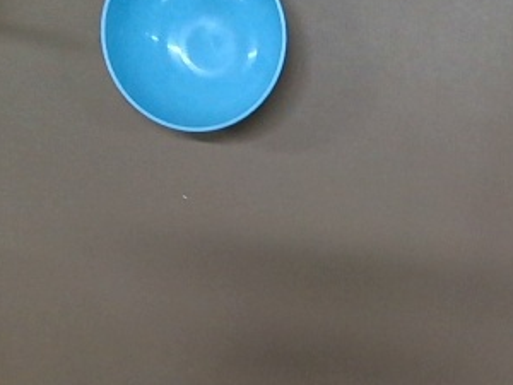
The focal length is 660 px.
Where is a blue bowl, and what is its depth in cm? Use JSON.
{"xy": [195, 36], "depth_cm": 51.1}
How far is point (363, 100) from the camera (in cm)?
52.8
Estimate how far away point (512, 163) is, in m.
0.531
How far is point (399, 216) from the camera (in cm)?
54.4
